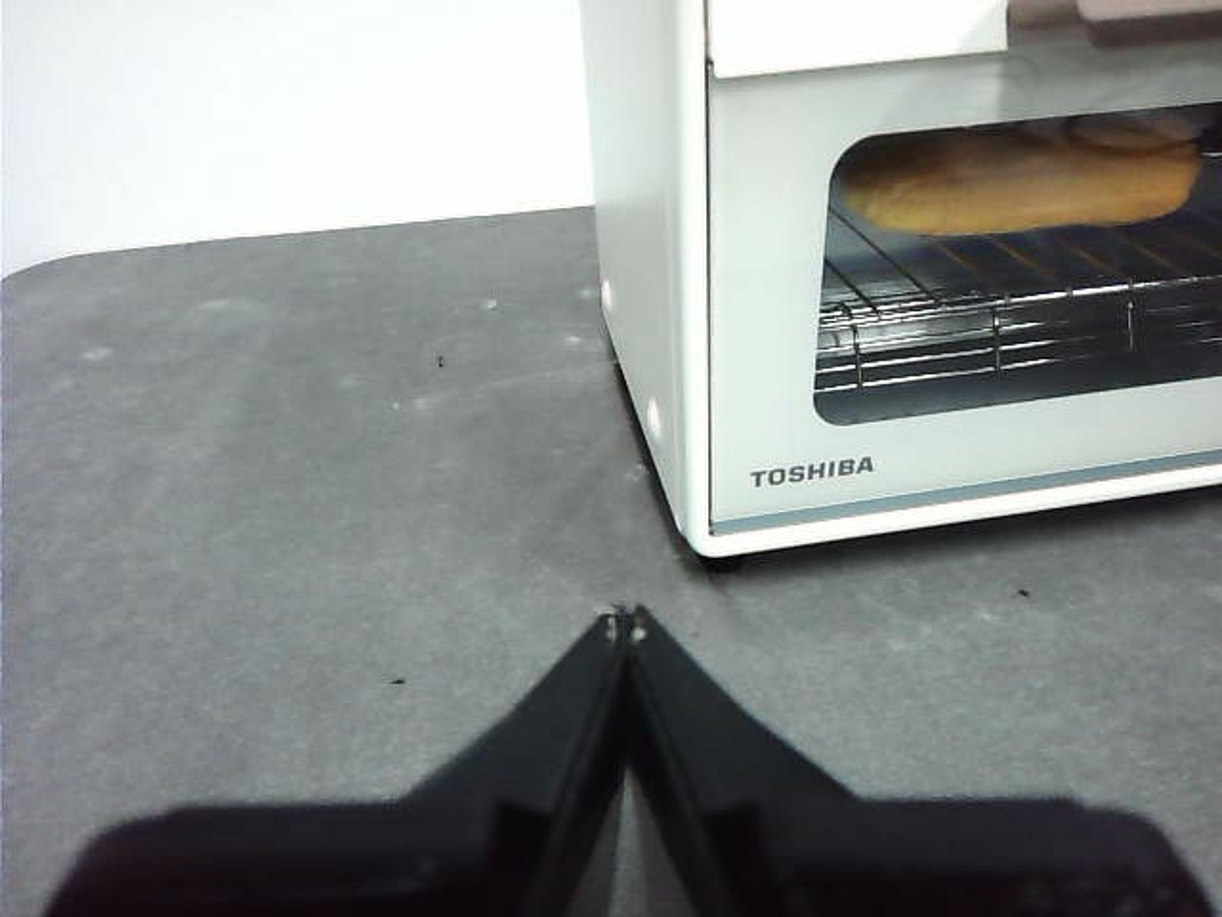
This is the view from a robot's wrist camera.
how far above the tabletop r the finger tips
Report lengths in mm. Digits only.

119

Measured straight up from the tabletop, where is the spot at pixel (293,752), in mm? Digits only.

0

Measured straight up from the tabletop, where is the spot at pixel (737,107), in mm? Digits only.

166

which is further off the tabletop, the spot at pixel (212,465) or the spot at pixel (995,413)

spot at pixel (995,413)

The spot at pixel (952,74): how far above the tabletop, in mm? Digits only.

169

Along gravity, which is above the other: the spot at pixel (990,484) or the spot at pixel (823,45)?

spot at pixel (823,45)

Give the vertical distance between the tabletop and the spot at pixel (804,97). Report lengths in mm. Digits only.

167

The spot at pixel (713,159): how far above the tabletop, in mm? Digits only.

154

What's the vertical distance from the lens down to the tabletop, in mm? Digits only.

210

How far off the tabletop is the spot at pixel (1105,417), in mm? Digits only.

58

